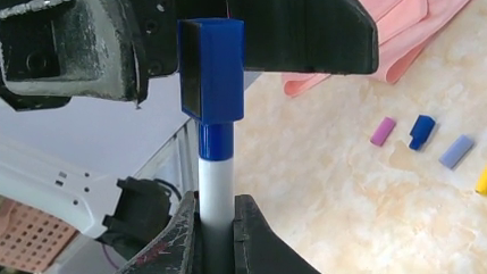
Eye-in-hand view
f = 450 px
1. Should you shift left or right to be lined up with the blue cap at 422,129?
right
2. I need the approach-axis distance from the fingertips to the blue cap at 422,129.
0.195 m
